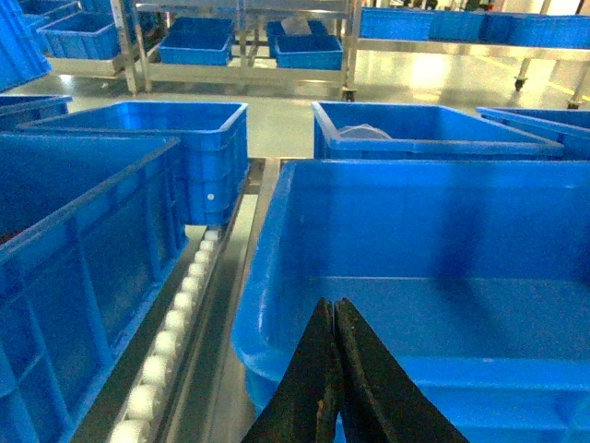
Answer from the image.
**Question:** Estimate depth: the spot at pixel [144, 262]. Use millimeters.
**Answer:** 435 mm.

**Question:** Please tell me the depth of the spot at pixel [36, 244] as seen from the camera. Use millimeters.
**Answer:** Depth: 243 mm.

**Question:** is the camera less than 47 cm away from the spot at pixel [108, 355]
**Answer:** yes

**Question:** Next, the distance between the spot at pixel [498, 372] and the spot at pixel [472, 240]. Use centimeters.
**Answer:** 36.1 cm

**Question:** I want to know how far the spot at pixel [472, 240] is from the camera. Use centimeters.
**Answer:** The depth is 47.2 cm.

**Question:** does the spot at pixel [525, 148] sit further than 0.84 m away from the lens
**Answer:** no

